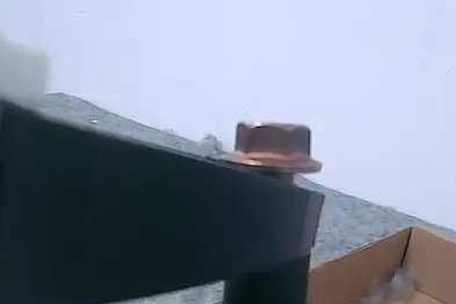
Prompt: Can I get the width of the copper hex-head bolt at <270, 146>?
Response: approx. 1.0 centimeters

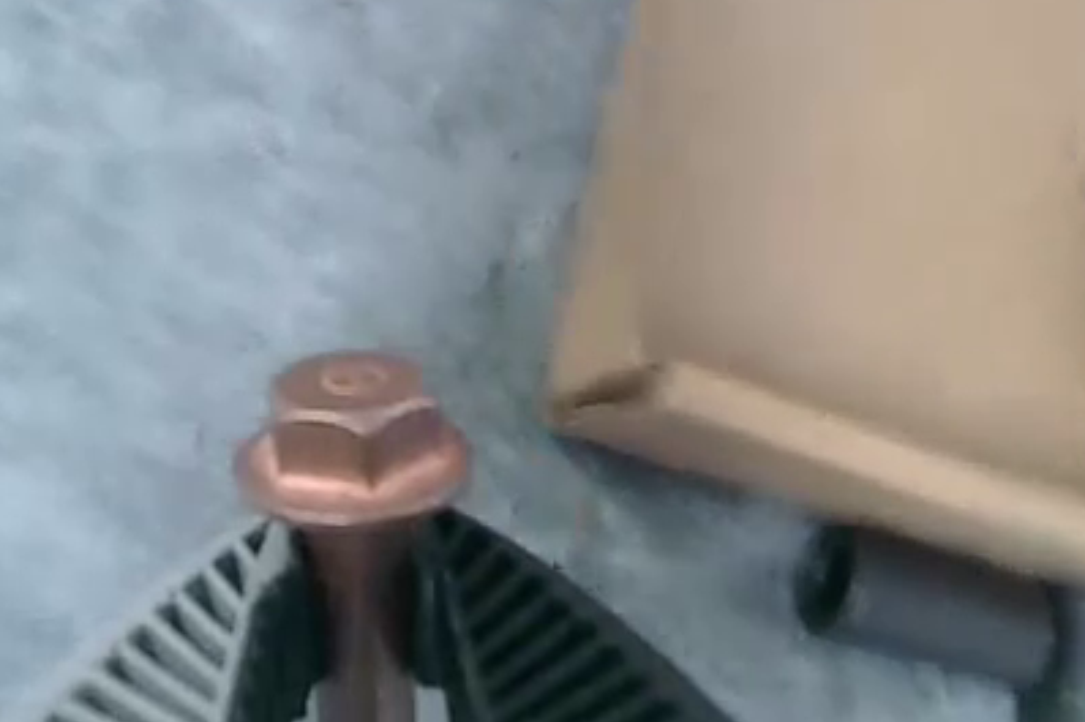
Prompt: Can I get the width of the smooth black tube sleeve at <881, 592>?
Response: approx. 1.6 centimeters

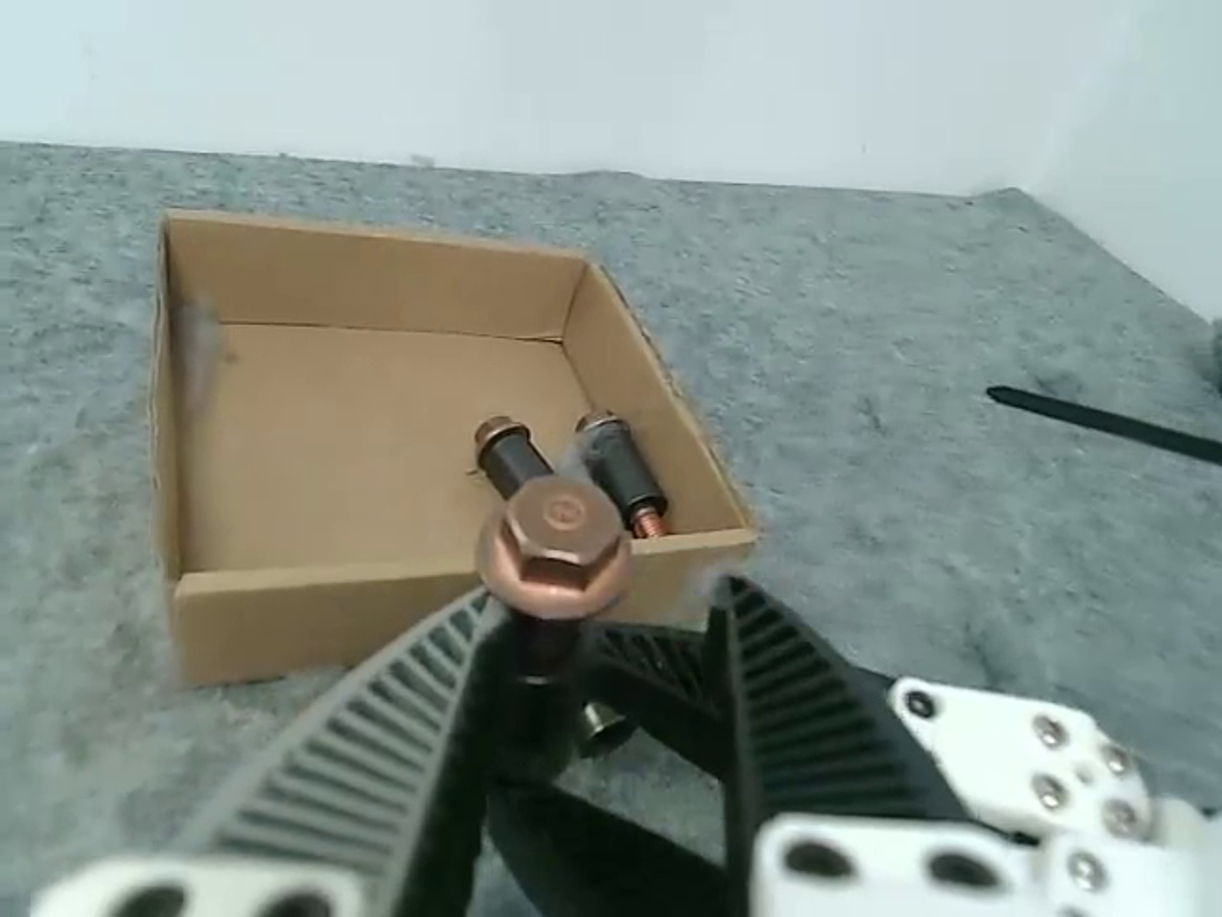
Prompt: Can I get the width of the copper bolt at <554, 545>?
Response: approx. 2.1 centimeters

